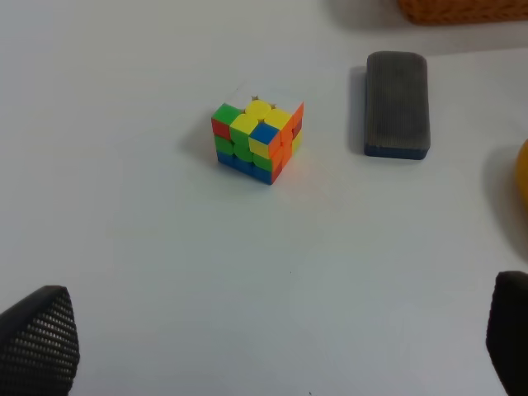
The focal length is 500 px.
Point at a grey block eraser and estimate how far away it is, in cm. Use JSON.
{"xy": [398, 104], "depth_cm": 38.5}
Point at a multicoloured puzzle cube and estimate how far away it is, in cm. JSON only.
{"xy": [257, 140], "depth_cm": 32.6}
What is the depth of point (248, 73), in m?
0.42
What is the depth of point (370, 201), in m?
0.35
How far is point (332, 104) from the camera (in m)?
0.40
